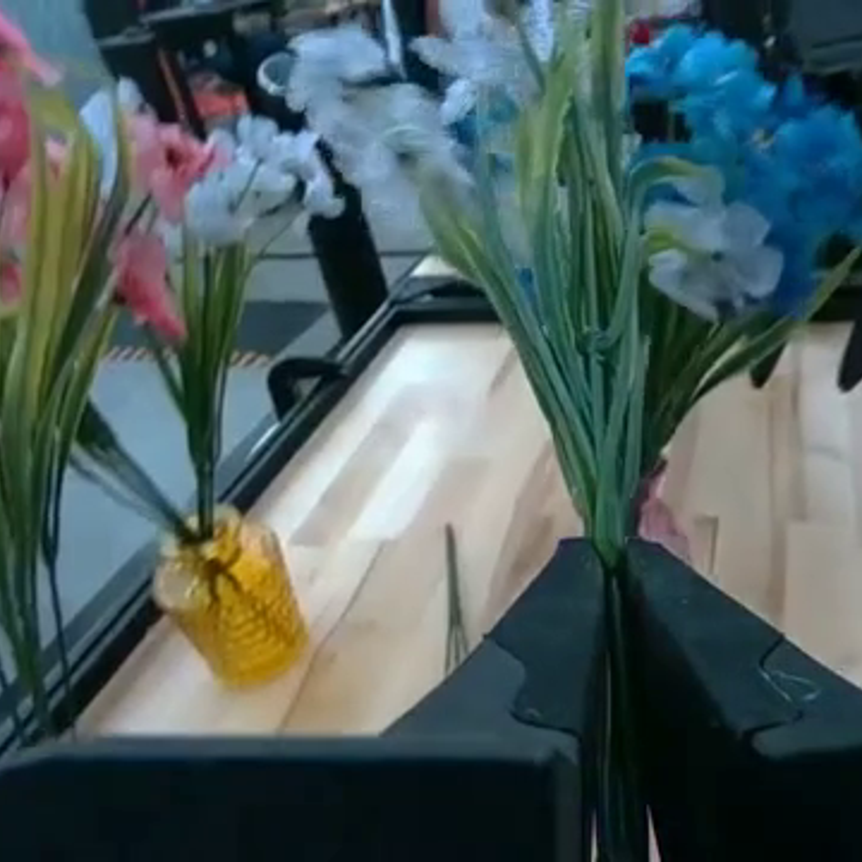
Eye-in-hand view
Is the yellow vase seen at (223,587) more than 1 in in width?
yep
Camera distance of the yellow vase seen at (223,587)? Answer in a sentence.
The z-distance from the camera to the yellow vase seen at (223,587) is 43.6 cm.
